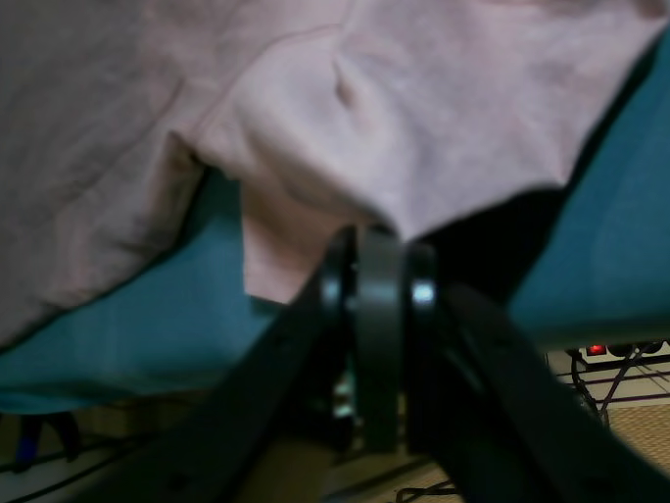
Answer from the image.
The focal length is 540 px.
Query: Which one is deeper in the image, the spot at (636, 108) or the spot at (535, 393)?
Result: spot at (636, 108)
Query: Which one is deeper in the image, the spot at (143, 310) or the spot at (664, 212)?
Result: spot at (143, 310)
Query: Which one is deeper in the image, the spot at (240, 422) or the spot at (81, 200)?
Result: spot at (81, 200)
